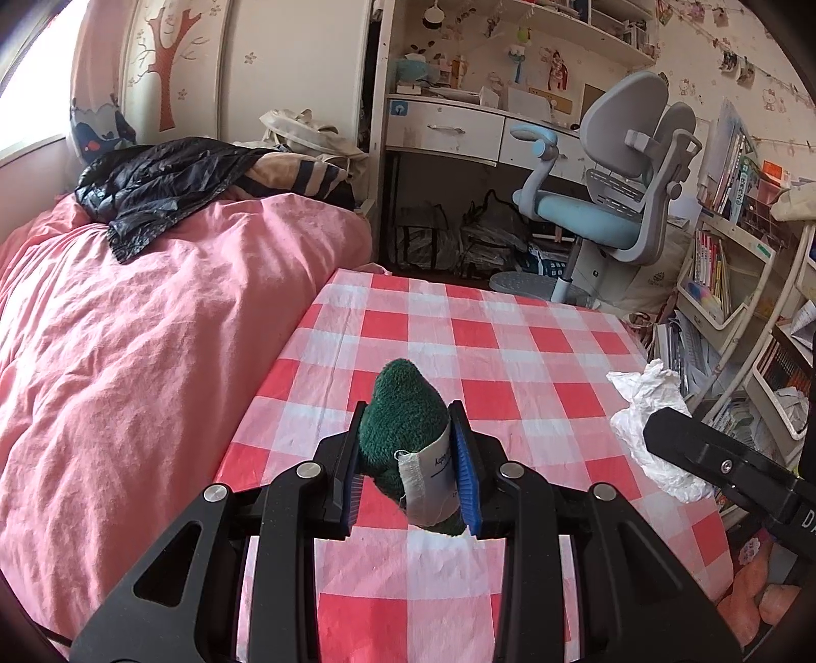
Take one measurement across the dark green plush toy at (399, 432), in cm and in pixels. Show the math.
Real span ≈ 2.2 cm
Endpoints: (363, 414), (427, 446)
Span in the image = sqrt((427 - 363)^2 + (446 - 414)^2) = 72 px
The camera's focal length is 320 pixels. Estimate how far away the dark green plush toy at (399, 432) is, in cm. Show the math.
Distance = focal length * real span / span in the image = 320 * 2.2 / 72 = 9.8 cm
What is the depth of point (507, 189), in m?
1.479
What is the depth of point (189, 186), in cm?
49.6
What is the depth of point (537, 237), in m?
1.462
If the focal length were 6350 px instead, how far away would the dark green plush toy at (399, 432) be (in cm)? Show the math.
Distance = focal length * real span / span in the image = 6350 * 2.2 / 72 = 194.0 cm
